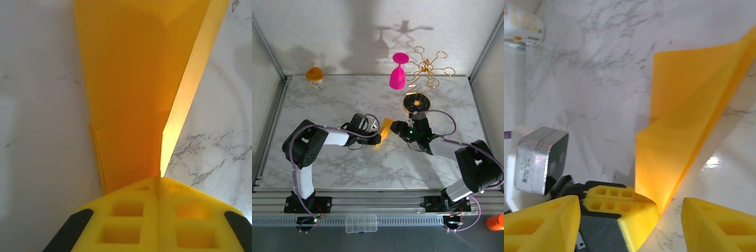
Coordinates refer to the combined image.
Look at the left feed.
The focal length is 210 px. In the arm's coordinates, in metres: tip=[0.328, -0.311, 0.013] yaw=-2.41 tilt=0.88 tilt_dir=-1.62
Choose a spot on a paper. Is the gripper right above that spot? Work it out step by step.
Paper: at (130, 89)
Spot straight below the gripper: (153, 187)
Gap right in the picture ≈ -0.017 m
Gap up in the picture ≈ 0.044 m
Picture right, in the arm's axes = (cos(yaw), sin(yaw)) = (cos(-2.41), sin(-2.41)) = (-0.744, -0.668)
Picture up, in the arm's axes = (-sin(yaw), cos(yaw)) = (0.668, -0.744)
Move = gap right * picture right + gap up * picture up = -0.017 * (-0.744, -0.668) + 0.044 * (0.668, -0.744) = (0.042, -0.021) m
Goal = tip + move = (0.328, -0.311) + (0.042, -0.021) = (0.370, -0.332) m
Distance to move = sqrt(0.042^2 + (-0.021)^2) = 0.047 m
Lined up (within 0.02 m)? 0.047 >= 0.02, so no
